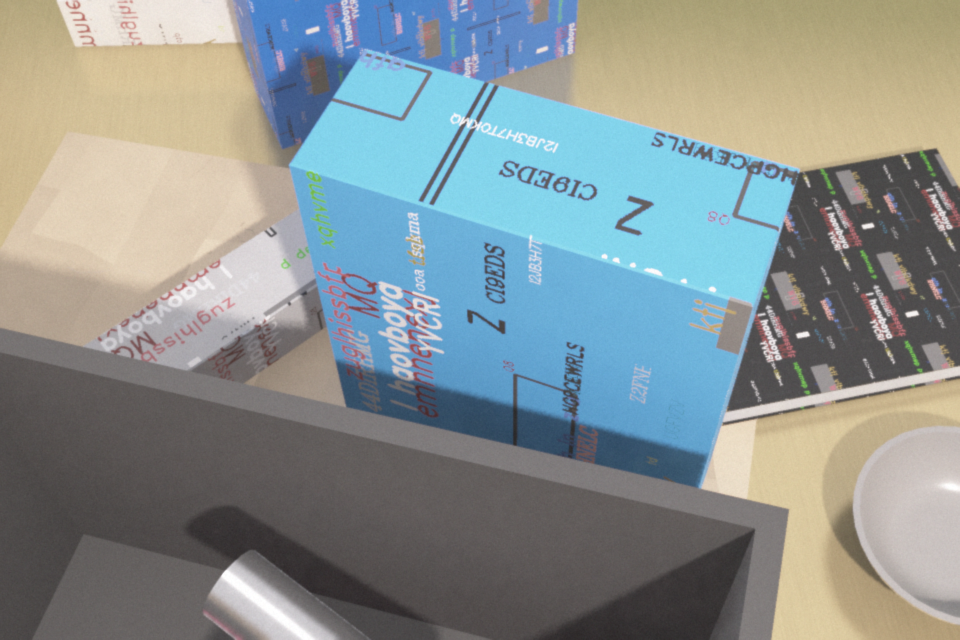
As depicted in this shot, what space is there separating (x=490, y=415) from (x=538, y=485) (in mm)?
105

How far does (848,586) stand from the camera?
1.736 ft

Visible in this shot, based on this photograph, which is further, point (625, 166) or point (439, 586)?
point (439, 586)

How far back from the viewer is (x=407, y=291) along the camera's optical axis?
0.429 metres

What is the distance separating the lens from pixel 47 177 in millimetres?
673

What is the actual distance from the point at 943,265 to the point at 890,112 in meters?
0.124

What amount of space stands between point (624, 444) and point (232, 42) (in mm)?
410

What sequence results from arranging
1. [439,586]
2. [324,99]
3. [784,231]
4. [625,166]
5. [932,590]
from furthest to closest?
[324,99] > [784,231] > [932,590] > [439,586] > [625,166]

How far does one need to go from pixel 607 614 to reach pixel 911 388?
22.4 cm

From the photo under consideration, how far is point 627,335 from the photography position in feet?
1.300

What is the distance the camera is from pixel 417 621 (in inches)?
20.48

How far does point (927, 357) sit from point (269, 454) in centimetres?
33.5

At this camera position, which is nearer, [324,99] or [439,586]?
[439,586]

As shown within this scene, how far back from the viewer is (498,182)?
386 millimetres

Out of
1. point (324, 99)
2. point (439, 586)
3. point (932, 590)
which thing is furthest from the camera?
point (324, 99)

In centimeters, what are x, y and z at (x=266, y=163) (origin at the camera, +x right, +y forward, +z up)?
(-12.2, 67.7, 9.0)

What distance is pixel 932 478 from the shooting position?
54.8 centimetres

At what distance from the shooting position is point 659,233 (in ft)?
1.225

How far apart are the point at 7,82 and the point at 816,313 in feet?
1.620

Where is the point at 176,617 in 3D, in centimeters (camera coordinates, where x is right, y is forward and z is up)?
(-13.5, 52.4, -13.2)

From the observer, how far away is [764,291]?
1.970 feet

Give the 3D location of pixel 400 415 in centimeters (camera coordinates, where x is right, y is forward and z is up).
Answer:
(-3.5, 51.4, -4.2)
